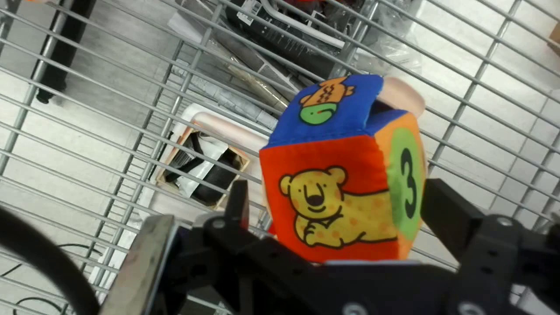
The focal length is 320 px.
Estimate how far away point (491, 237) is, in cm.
10.2
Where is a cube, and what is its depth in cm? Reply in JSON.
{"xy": [334, 175], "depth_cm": 17.8}
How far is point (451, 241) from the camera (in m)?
0.136
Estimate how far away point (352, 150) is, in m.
0.169
